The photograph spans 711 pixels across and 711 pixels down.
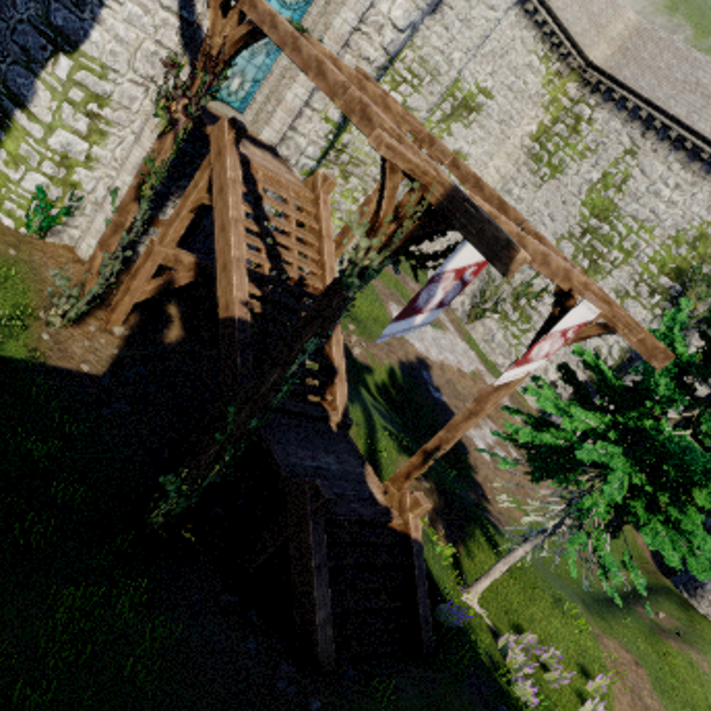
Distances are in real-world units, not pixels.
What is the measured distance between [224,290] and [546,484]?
68.0ft

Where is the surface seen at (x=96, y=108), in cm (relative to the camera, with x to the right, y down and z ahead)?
(-623, -579, 1582)

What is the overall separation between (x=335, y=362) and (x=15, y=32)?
10416 mm

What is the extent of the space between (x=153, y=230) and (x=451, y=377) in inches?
647

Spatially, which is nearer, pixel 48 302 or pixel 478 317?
pixel 48 302

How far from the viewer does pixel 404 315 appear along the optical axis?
1007 cm

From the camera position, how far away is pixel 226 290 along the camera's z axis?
13426 mm

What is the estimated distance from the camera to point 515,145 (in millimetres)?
41837

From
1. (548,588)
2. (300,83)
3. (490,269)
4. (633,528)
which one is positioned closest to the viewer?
(300,83)

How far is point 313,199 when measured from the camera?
16.8m

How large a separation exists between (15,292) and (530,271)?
30.5m

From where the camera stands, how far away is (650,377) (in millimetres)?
14084

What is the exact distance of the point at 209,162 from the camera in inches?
580

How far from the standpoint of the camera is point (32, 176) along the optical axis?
16.1 m

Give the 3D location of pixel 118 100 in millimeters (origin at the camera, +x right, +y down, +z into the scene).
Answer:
(-5722, -6004, 16002)

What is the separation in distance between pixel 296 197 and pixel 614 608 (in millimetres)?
17464

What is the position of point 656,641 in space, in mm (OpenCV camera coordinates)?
(9579, 9396, 22219)

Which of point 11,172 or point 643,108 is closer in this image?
point 11,172

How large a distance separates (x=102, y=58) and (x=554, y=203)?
29424mm

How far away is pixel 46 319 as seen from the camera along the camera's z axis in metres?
14.6

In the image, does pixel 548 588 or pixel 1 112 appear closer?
pixel 1 112

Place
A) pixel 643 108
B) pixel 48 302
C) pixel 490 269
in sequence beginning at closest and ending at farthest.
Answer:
pixel 48 302 < pixel 643 108 < pixel 490 269

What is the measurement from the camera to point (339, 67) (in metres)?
14.5
